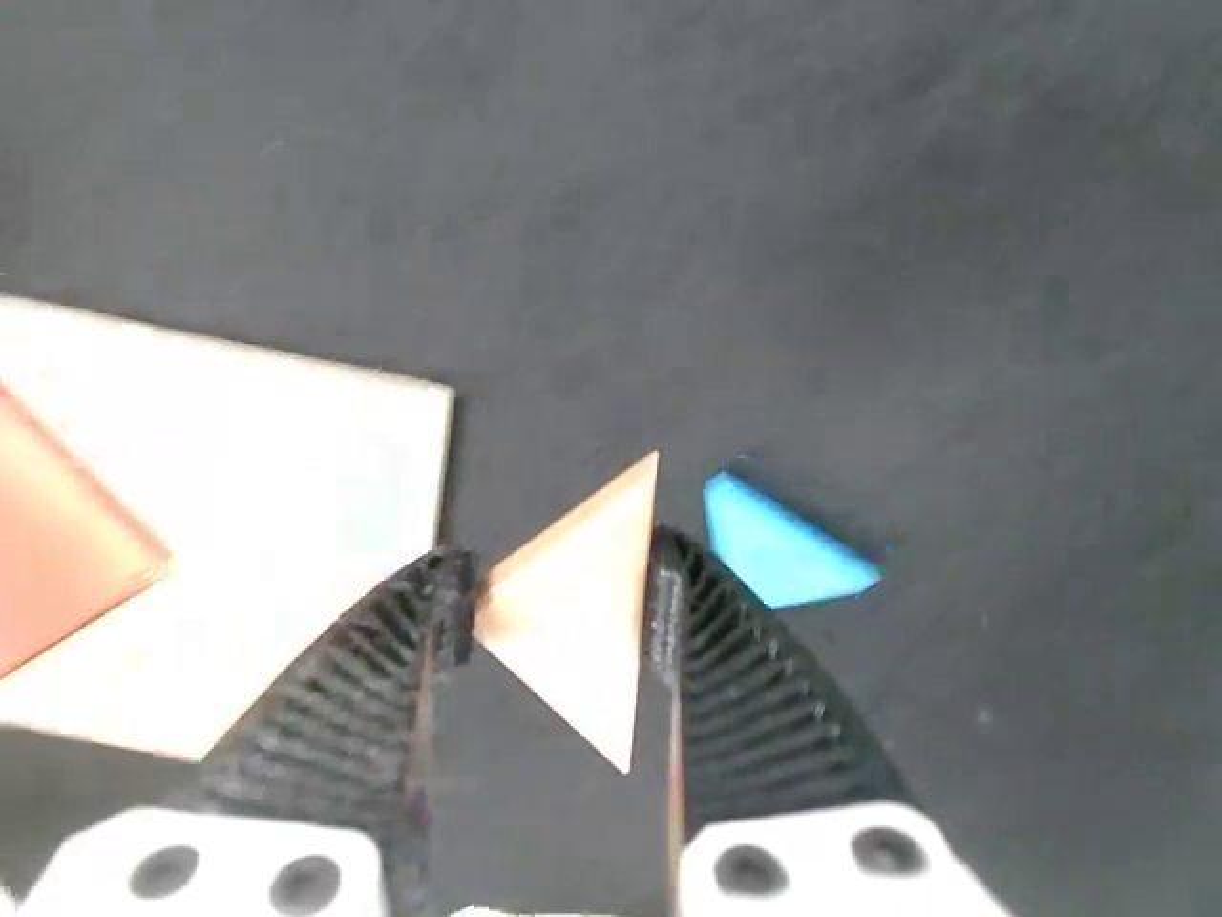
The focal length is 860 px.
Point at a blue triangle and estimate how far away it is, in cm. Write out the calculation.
Location: (785, 547)
Opposite edges: (703, 504), (840, 598)
Size in the image = √((840 − 703)² + (598 − 504)²) = 166 px
Actual size ≈ 4.0 cm
Depth = focal length × actual size / size in the image = 860 × 4.0 / 166 = 20.7 cm
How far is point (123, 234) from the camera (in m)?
0.19
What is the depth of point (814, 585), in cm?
20.9
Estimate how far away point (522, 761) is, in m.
0.25
